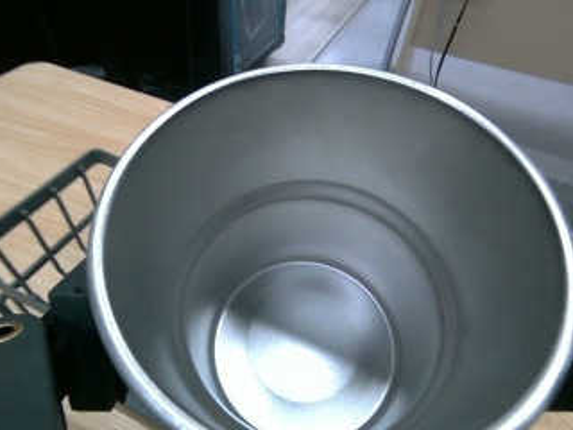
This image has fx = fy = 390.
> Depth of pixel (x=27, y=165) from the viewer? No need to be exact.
0.36 metres
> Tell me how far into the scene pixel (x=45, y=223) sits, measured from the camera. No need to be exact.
0.32 metres
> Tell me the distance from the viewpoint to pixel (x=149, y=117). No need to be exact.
0.43 metres
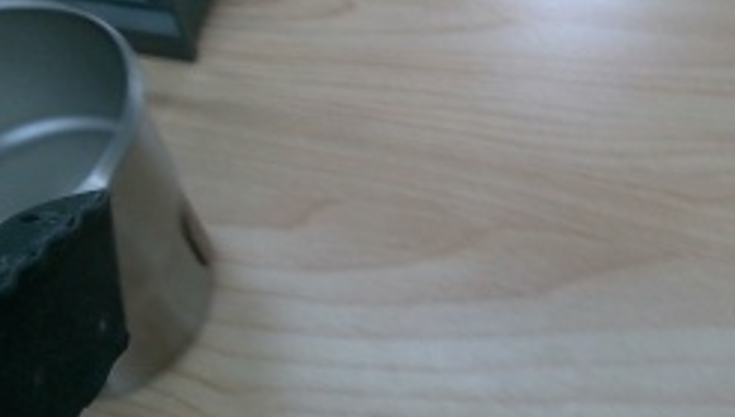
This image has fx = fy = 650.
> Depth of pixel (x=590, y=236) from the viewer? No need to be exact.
0.20 metres
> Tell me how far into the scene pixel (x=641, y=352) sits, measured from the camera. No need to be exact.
0.18 metres
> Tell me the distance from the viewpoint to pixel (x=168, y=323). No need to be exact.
0.18 metres
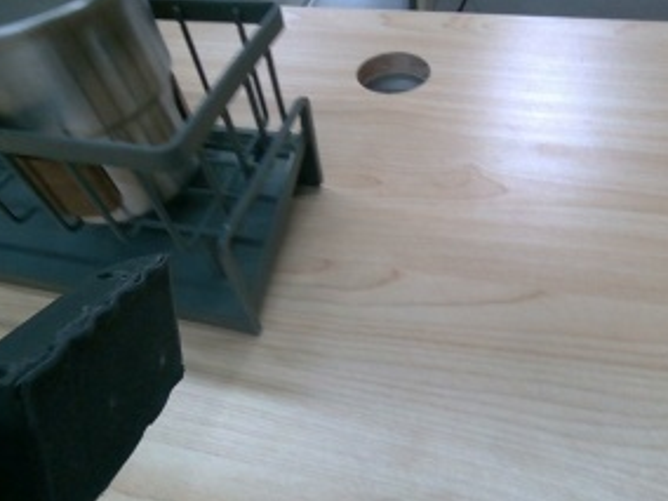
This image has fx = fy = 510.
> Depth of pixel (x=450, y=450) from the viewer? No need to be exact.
0.19 metres
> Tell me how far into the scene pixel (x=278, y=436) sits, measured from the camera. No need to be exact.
0.20 metres
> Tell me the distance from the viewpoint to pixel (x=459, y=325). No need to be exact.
0.22 metres
